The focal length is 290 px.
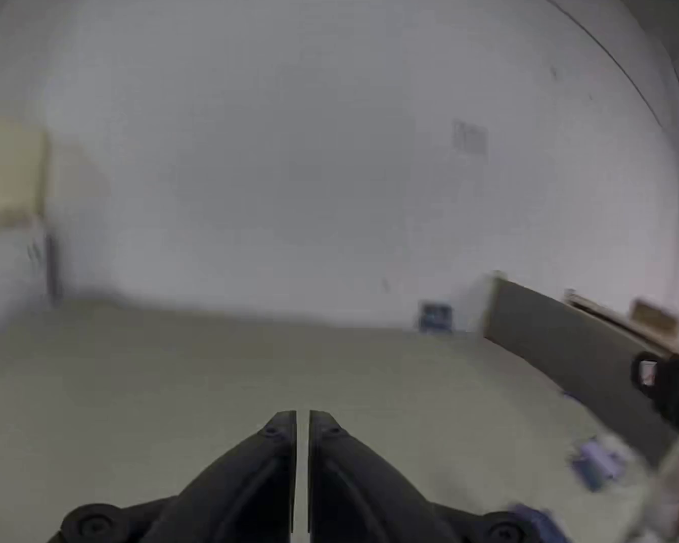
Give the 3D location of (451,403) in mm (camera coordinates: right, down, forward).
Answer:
(323, 359, 712)

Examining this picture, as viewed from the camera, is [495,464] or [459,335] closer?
[495,464]

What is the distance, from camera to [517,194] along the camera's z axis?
4.366 ft

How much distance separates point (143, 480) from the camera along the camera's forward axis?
0.289 metres

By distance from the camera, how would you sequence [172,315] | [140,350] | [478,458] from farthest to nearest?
[172,315]
[140,350]
[478,458]

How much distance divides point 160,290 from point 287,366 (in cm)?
72.4

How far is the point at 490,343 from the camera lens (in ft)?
4.025

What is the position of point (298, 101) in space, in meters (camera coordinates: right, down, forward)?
(-0.152, -0.713, 1.064)

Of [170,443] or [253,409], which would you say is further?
[253,409]

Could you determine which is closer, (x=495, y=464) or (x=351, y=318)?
(x=495, y=464)

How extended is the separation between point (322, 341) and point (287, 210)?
0.537 metres

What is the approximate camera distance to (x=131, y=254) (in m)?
1.019

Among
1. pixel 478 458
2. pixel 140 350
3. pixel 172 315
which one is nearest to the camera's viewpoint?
pixel 478 458

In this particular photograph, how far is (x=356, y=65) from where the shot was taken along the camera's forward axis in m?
1.078

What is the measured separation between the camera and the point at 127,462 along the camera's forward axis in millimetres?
305

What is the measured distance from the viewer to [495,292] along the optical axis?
1338 mm

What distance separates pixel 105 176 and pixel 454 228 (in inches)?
63.56

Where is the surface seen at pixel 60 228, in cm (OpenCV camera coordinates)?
(-129.6, -24.1, 90.8)

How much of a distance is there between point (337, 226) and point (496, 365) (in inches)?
33.55

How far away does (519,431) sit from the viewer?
603 mm

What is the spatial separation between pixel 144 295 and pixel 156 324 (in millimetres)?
349

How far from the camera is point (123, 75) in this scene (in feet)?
2.820

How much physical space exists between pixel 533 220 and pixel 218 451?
173.4 centimetres
